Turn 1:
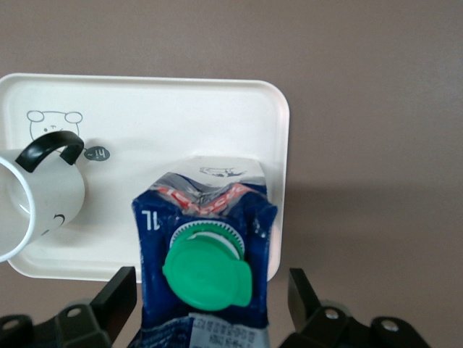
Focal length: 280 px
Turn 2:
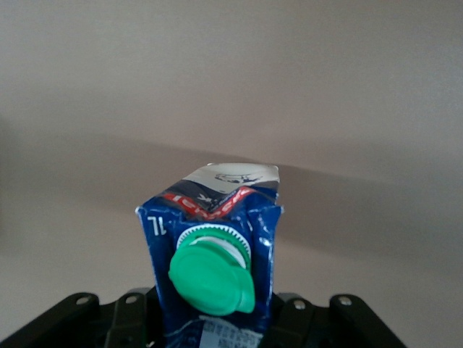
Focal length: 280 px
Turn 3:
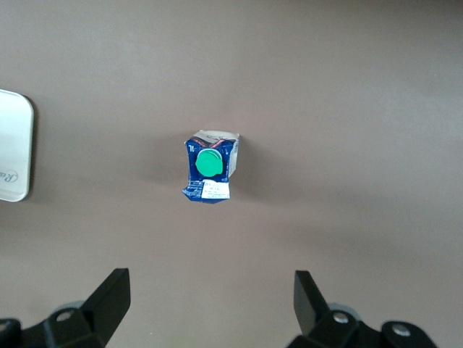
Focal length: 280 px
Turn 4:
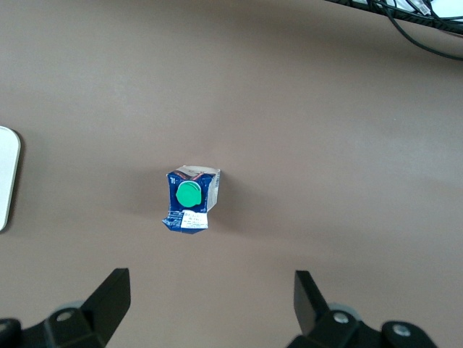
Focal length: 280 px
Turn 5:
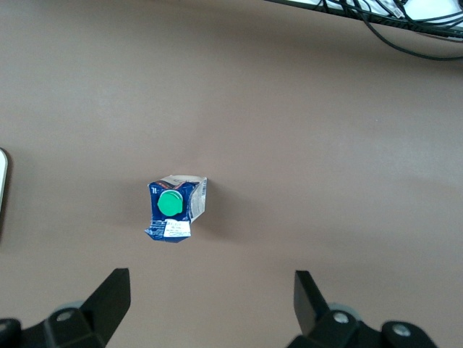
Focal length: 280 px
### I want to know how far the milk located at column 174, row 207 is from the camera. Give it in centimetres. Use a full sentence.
Measured from the camera, the milk located at column 174, row 207 is 36.5 cm away.

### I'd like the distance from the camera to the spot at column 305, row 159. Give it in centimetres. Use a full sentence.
The scene depth at the spot at column 305, row 159 is 56.1 cm.

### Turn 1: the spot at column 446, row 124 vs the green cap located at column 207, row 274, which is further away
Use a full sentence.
Seen from the camera, of the spot at column 446, row 124 and the green cap located at column 207, row 274 the further one is the spot at column 446, row 124.

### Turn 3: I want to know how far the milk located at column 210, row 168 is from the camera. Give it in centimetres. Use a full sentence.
From the look of it, the milk located at column 210, row 168 is 34.1 cm from the camera.

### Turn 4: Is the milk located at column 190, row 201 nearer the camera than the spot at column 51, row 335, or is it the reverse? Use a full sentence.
Of the milk located at column 190, row 201 and the spot at column 51, row 335, the lower depth value goes to the spot at column 51, row 335.

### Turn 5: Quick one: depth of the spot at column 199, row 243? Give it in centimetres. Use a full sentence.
The spot at column 199, row 243 has a depth from the camera of 57.0 cm.

